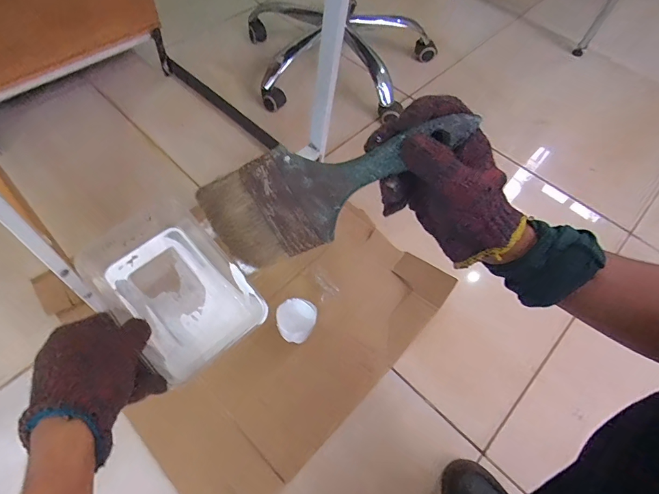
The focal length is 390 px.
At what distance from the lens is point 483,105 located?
1.109 meters

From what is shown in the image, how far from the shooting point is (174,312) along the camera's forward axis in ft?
1.308

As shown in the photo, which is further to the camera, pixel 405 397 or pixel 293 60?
pixel 293 60

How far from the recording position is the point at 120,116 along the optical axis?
902mm

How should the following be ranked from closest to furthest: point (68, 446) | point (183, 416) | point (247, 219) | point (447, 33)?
point (68, 446) → point (247, 219) → point (183, 416) → point (447, 33)

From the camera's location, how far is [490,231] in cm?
31.1

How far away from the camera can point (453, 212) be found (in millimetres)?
309

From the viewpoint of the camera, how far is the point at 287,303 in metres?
0.647

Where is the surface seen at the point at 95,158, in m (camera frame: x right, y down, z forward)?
(-0.530, -0.200, 0.832)

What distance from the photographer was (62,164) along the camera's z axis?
0.808 meters

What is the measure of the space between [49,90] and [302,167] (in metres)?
0.917

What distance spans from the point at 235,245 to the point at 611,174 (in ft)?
4.367

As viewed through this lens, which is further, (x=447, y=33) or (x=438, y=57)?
(x=447, y=33)

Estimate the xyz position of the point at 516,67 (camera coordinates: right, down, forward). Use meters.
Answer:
(0.627, -0.608, 1.368)

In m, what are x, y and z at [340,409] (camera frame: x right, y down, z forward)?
(0.015, 0.264, 0.628)

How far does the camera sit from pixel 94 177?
807mm

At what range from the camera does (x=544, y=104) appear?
1.073 metres

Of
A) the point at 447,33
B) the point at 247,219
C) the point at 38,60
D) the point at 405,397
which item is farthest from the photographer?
the point at 447,33

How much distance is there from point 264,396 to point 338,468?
6.05 inches

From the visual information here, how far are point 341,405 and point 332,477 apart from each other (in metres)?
0.102

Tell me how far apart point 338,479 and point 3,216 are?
0.550 metres

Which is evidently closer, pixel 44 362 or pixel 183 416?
pixel 44 362

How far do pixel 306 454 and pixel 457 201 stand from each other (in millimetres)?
473
